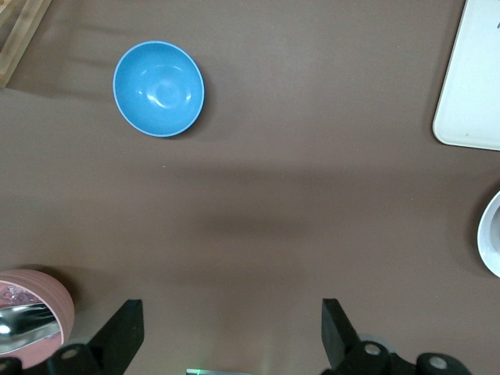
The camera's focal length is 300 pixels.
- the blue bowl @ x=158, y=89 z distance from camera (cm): 48
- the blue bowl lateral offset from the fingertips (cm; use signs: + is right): -14
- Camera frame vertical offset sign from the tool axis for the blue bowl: up
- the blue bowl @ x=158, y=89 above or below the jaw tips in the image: above
